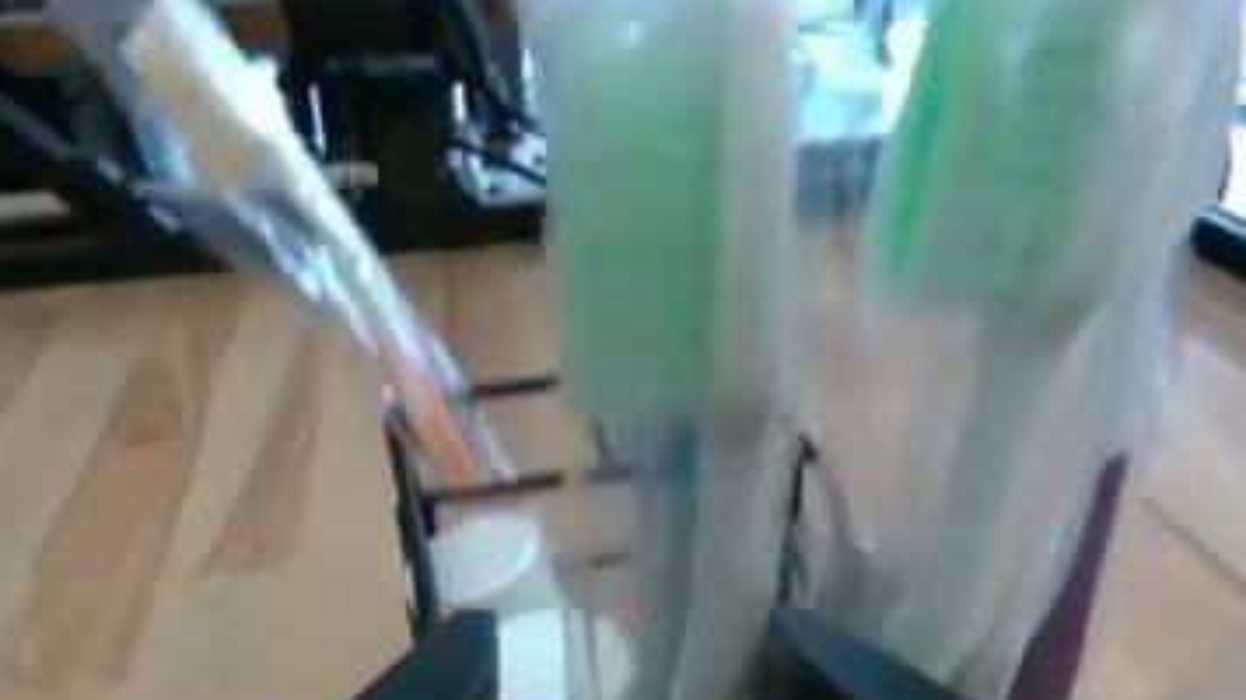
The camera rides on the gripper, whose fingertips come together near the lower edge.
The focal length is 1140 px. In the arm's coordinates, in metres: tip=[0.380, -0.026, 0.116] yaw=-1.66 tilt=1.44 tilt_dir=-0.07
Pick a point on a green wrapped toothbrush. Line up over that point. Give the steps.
Green wrapped toothbrush: pixel (659, 271)
Spot straight below the gripper: (649, 666)
Offset right in the image ≈ 0.002 m
Offset up in the image ≈ -0.004 m
Image right, in the arm's axes = (cos(yaw), sin(yaw)) = (cos(-1.66), sin(-1.66)) = (-0.089, -0.996)
Image up, in the arm's axes = (-sin(yaw), cos(yaw)) = (0.996, -0.089)
Move = offset right × image right + offset up × image up = 0.002 × (-0.089, -0.996) + (-0.004) × (0.996, -0.089) = (-0.004, -0.002) m
Goal = tip + move = (0.380, -0.026) + (-0.004, -0.002) = (0.376, -0.028) m
Length of the move = √((-0.004)² + (-0.002)²) = 0.004 m
Lined up to begin with (within 0.02 m)? 0.004 < 0.02, so yes
